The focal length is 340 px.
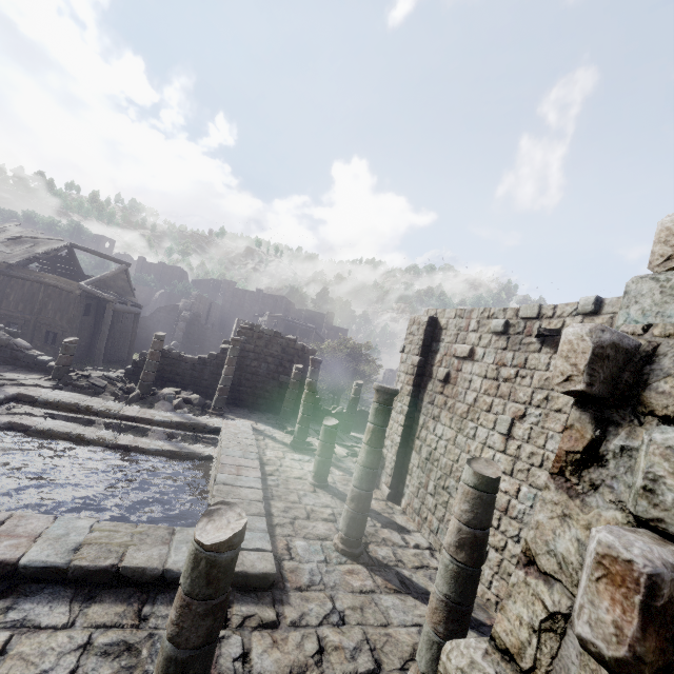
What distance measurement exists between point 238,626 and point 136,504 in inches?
173

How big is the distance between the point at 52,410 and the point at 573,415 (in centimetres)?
1563

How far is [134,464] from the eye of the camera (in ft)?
32.6

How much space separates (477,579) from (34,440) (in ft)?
39.4

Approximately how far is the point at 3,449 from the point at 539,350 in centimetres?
1383

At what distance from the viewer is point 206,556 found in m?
3.57

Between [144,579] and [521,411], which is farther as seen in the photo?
[521,411]

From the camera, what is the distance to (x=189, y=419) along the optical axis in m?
13.9

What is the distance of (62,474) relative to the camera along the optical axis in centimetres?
847

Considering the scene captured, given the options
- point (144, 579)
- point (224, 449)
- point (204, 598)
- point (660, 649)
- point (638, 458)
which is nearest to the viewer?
point (660, 649)

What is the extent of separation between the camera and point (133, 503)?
316 inches

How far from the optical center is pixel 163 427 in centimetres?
1322

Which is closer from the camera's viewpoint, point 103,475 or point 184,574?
point 184,574

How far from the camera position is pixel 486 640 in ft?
5.51

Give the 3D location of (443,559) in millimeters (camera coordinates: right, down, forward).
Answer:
(1533, 3194, 4832)

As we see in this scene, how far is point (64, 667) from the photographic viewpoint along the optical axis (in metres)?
3.95

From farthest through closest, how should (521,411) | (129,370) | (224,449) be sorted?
(129,370)
(224,449)
(521,411)

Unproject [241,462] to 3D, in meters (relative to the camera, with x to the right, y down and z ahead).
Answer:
(-2.98, 3.93, 10.53)

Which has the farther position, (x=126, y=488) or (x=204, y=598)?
(x=126, y=488)

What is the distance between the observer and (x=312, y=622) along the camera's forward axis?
552 centimetres

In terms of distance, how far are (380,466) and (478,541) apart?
26.8 ft

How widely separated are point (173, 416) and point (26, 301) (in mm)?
18136

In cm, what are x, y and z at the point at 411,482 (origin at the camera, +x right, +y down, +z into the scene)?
(244, 478, 1105)
